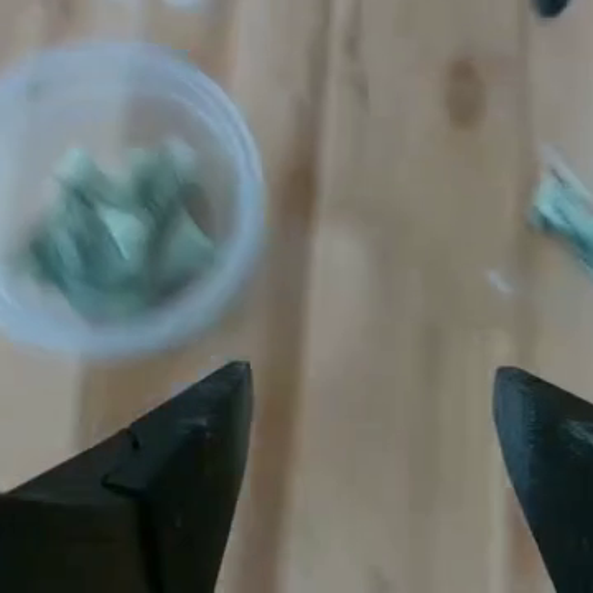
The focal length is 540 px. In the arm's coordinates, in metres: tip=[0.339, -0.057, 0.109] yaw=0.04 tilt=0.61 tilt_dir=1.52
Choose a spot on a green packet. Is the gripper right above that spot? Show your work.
Green packet: at (119, 247)
Where the gripper would land: (343, 418)
Gap right in the image ≈ -0.087 m
Gap up in the image ≈ 0.063 m
Image right, in the arm's axes = (cos(yaw), sin(yaw)) = (cos(0.04), sin(0.04)) = (0.999, 0.040)
Image up, in the arm's axes = (-sin(yaw), cos(yaw)) = (-0.040, 0.999)
Move = gap right · image right + gap up · image up = -0.087 · (0.999, 0.040) + 0.063 · (-0.040, 0.999) = (-0.089, 0.059) m
New position = tip + move = (0.339, -0.057) + (-0.089, 0.059) = (0.250, 0.002) m
Distance to move = √((-0.089)² + 0.059²) = 0.107 m
Lined up (within 0.02 m)? 0.107 ≥ 0.02, so no
